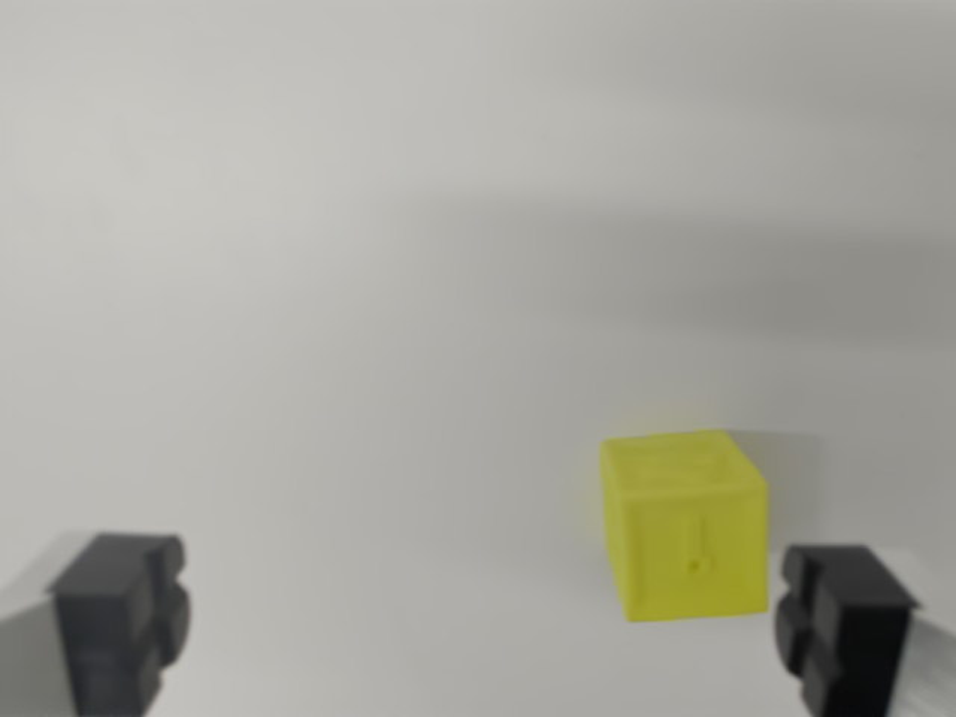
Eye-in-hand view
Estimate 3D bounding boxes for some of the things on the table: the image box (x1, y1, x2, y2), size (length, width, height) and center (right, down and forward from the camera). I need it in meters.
1. yellow cube: [600, 430, 768, 621], [0.059, 0.057, 0.050], [0.080, 0.065, 0.305] m

